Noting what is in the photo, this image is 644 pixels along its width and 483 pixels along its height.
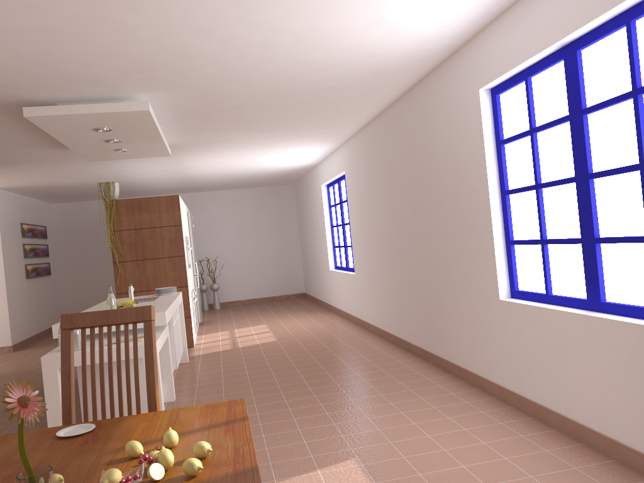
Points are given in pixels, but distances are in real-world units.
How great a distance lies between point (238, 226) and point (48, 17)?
30.5 feet

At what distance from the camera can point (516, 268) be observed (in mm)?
3752

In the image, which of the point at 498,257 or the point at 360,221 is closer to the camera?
the point at 498,257

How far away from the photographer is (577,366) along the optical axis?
3020 millimetres

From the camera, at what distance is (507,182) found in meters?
3.75

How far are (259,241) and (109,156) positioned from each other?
623 cm

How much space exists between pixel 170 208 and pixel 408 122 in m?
3.53

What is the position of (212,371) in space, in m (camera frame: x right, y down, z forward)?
(-1.11, 1.33, 5.69)

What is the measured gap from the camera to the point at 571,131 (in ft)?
9.89

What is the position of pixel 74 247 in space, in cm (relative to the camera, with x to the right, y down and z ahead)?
(-508, 12, 1144)

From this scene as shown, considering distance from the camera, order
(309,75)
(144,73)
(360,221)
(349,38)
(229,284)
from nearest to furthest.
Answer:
1. (349,38)
2. (144,73)
3. (309,75)
4. (360,221)
5. (229,284)

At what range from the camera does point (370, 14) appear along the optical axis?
3.21 meters

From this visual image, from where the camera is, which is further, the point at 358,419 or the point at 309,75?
the point at 309,75

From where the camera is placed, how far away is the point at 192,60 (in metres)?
3.69

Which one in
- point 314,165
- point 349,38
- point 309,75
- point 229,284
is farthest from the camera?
point 229,284

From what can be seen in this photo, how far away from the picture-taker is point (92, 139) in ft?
16.9

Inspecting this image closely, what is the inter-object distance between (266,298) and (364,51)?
8.83 m

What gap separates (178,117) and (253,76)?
4.32ft

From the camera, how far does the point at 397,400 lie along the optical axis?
4113 millimetres

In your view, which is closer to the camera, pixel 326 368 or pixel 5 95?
pixel 5 95

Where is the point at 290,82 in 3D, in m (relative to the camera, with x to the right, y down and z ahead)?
(-0.25, -1.26, 4.42)

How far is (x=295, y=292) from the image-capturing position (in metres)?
12.3

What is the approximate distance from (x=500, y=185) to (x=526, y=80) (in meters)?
0.73
